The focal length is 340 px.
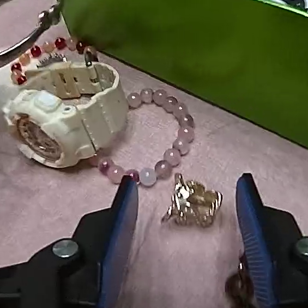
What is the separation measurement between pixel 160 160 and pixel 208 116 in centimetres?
3.7

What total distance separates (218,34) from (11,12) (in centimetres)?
22.4

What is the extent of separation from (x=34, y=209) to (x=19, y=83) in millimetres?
94

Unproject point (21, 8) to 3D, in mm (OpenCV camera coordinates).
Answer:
(-124, -127, 269)

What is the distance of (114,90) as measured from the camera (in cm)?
15.3

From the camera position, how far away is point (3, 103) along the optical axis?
203 millimetres

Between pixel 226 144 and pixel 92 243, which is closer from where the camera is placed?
pixel 92 243

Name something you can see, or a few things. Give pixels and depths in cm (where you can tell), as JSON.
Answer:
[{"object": "gold trinket", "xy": [193, 209], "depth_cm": 13.7}, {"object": "pink bead bracelet", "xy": [166, 143]}, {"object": "cream watch", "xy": [62, 122], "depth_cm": 14.0}]

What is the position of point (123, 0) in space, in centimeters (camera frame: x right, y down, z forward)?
(-1.6, -7.5, 15.4)

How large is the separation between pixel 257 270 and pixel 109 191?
0.293 ft

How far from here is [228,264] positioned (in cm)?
13.1

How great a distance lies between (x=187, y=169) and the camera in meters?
0.158

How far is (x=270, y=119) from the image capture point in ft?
0.498

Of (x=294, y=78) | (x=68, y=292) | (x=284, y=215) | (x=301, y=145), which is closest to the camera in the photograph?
(x=68, y=292)

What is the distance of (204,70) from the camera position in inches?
6.12

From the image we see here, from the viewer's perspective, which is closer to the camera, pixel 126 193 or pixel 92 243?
pixel 92 243

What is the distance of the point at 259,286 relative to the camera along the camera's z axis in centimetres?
8.1

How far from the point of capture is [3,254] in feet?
0.484
